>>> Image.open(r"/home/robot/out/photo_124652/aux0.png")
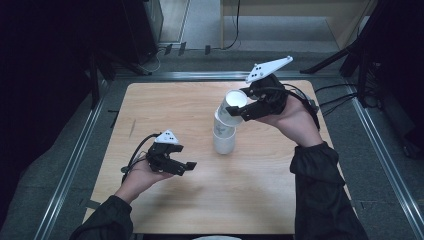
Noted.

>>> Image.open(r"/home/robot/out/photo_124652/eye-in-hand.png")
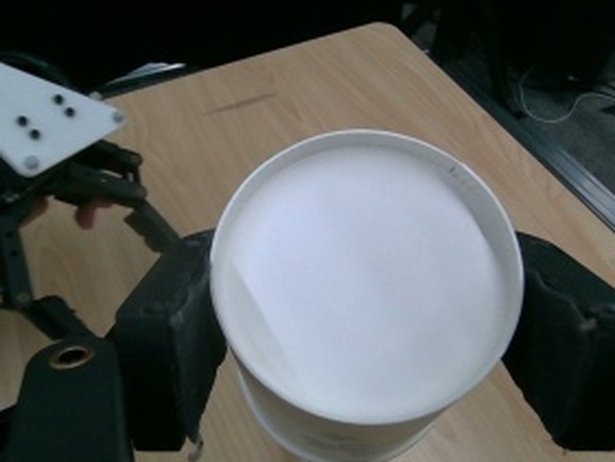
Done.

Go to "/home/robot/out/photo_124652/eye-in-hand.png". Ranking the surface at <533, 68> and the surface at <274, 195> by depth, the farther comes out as the surface at <533, 68>.
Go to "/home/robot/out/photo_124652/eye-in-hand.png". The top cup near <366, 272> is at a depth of 0.085 meters.
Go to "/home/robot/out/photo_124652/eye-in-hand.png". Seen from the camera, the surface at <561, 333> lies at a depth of 0.072 meters.
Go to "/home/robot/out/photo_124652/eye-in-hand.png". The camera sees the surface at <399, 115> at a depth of 0.526 meters.
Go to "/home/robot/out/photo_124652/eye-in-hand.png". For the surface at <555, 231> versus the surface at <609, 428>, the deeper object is the surface at <555, 231>.
